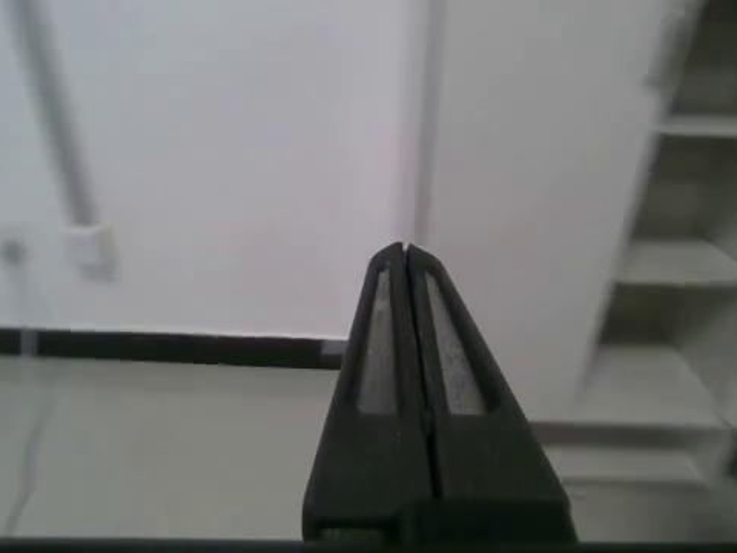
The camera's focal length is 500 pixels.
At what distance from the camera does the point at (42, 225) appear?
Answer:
Close to 853 mm.
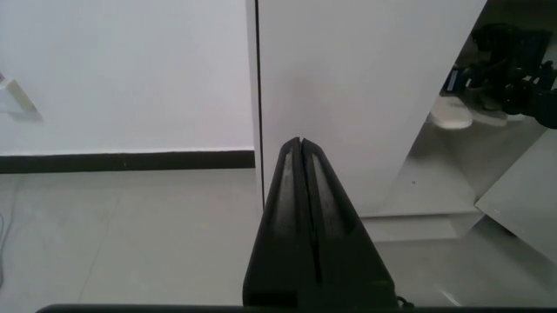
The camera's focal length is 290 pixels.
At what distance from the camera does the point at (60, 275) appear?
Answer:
Close to 611 mm.
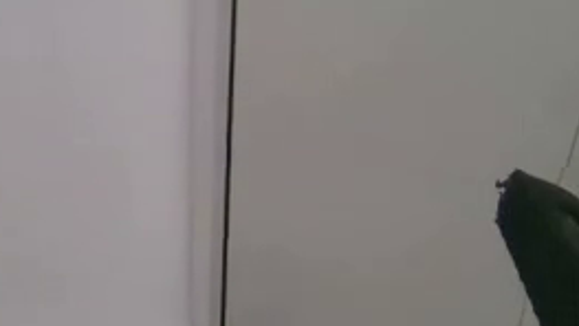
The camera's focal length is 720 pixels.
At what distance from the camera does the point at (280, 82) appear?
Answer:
Close to 463 mm.
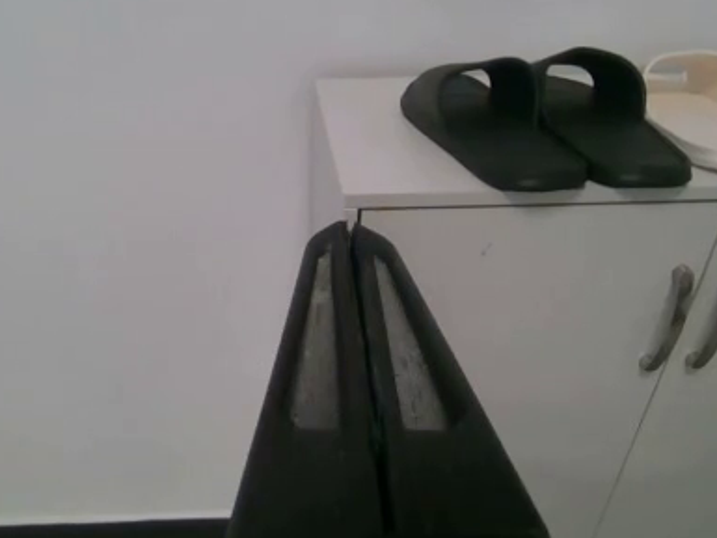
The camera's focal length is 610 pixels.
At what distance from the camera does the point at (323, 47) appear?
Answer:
Close to 583 mm.
